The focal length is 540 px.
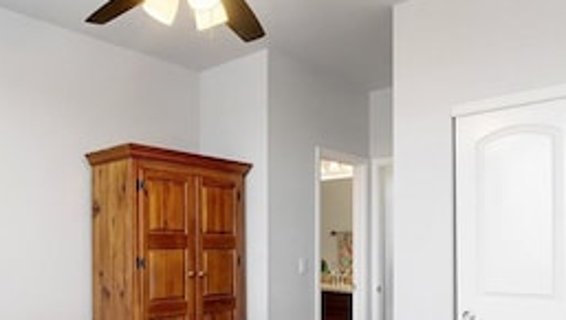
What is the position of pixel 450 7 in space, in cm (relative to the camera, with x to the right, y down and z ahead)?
(85, -77, 320)

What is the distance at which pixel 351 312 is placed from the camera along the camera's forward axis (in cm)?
497

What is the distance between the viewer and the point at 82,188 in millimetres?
3309

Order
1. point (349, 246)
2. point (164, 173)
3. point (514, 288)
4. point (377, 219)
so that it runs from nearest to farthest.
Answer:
point (514, 288)
point (164, 173)
point (377, 219)
point (349, 246)

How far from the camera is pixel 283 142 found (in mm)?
4025

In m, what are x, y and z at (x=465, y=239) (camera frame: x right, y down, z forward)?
(0.93, 0.44, 2.97)

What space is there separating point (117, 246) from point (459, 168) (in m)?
1.98

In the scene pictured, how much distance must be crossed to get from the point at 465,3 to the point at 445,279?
145 cm

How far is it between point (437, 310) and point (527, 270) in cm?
49

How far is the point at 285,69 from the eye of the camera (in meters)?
4.09

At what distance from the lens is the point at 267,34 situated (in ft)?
12.0

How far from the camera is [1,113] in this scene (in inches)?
116

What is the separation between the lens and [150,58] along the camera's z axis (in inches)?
154

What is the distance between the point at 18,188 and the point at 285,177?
187 centimetres

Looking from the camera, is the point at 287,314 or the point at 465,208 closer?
the point at 465,208

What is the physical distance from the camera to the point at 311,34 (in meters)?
3.73

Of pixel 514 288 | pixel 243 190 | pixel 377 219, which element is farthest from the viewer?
pixel 377 219

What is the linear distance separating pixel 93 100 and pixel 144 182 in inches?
28.9

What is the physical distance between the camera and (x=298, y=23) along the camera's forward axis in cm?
354

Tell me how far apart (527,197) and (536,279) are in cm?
40

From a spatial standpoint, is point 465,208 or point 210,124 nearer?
point 465,208

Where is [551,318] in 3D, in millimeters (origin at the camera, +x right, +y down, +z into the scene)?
(1255, 779, 2687)
